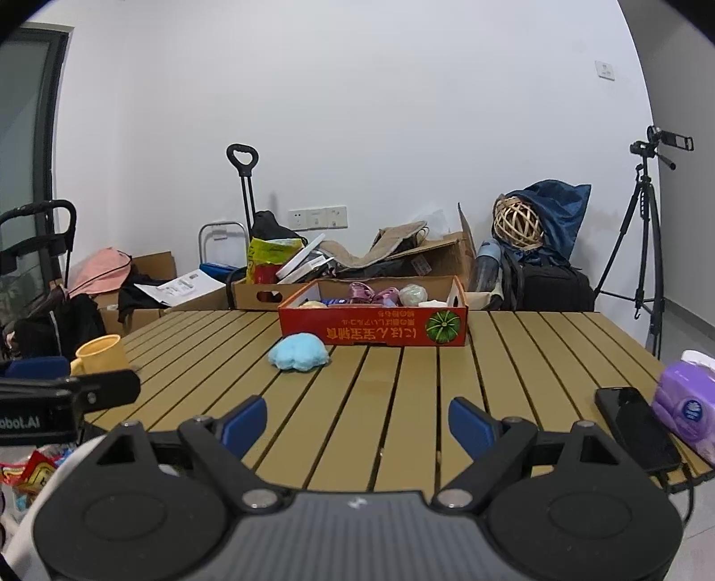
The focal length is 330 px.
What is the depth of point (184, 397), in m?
0.425
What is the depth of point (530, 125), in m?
0.967
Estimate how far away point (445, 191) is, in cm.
114.2
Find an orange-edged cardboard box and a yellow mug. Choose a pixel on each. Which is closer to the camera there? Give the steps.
Orange-edged cardboard box: at (338, 323), depth ≈ 55.0 cm
Yellow mug: at (103, 354), depth ≈ 41.6 cm
Comparison: 41.6 < 55.0
Closer: yellow mug
